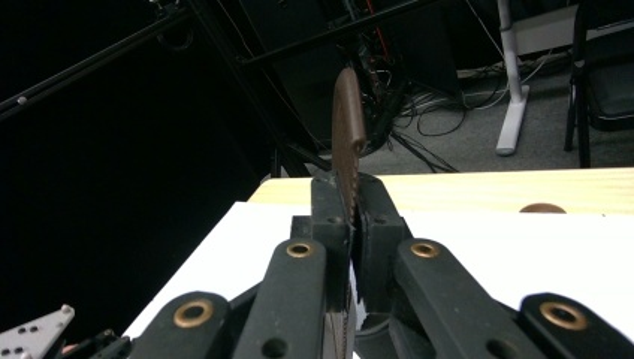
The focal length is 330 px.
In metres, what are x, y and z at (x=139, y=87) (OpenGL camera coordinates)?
(-0.680, 0.352, -1.244)

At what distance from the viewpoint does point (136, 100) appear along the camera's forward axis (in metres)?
1.240

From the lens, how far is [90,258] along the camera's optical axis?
113.0 centimetres

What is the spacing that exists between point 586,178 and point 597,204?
0.142ft

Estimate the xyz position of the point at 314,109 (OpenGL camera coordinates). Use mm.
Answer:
(-9, 371, -1749)

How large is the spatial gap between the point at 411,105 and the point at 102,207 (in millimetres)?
1676

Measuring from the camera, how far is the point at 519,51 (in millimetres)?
1425

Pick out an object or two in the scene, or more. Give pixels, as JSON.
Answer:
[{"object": "comb", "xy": [346, 141]}]

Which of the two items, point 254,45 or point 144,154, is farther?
point 254,45

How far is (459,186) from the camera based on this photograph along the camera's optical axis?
47.4 centimetres

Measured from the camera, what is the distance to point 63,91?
1.042 metres

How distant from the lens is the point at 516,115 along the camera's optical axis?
1.453 m

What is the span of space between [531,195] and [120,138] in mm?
1282

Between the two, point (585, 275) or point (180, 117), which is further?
point (180, 117)

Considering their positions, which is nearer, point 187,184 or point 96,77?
point 96,77

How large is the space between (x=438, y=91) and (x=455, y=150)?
1.558 ft

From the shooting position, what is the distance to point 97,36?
110.5 centimetres

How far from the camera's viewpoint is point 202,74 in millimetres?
1482
